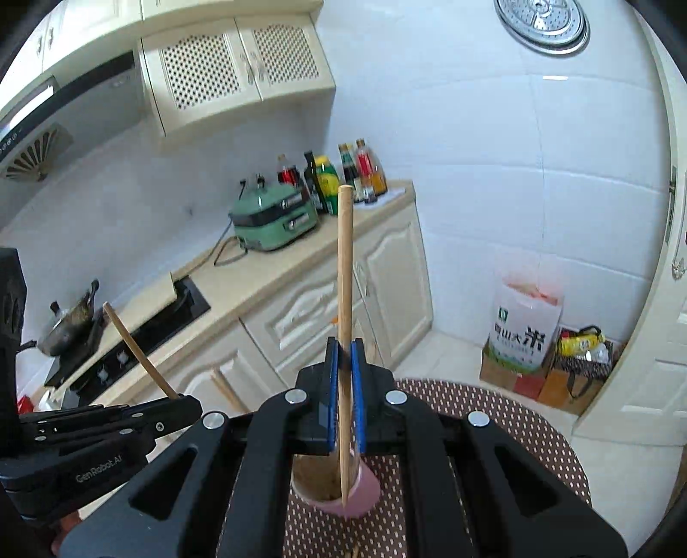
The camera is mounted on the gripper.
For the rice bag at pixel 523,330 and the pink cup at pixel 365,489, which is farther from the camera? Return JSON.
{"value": "rice bag"}
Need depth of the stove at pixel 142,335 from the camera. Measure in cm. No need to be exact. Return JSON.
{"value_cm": 65}
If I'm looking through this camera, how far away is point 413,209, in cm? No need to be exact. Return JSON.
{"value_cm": 102}
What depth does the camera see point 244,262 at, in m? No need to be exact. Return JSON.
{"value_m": 0.87}
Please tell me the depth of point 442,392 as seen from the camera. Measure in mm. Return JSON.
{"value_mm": 370}
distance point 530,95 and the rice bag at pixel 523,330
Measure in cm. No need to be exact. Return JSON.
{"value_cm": 75}
